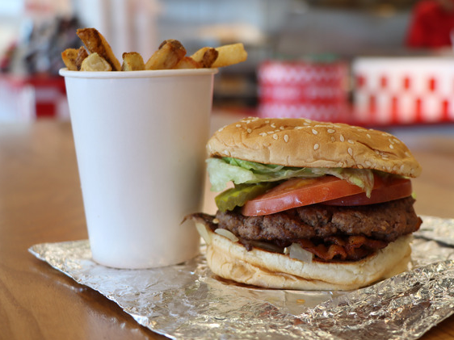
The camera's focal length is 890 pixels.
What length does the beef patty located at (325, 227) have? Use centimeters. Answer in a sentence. Along its longest axis, the beef patty located at (325, 227) measures 11.3 centimetres.
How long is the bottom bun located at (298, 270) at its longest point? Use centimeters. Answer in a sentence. The length of the bottom bun located at (298, 270) is about 10.0 centimetres.
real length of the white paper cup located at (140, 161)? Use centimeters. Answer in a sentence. End to end, the white paper cup located at (140, 161) spans about 9.9 centimetres.
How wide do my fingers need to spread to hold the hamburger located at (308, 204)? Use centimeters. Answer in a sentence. The true width of the hamburger located at (308, 204) is 11.3 centimetres.
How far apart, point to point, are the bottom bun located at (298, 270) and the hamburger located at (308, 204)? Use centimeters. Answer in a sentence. The 3D distance between the bottom bun located at (298, 270) and the hamburger located at (308, 204) comes to 3.3 centimetres.
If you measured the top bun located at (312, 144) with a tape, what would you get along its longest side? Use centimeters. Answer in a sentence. At full length, the top bun located at (312, 144) measures close to 9.8 centimetres.
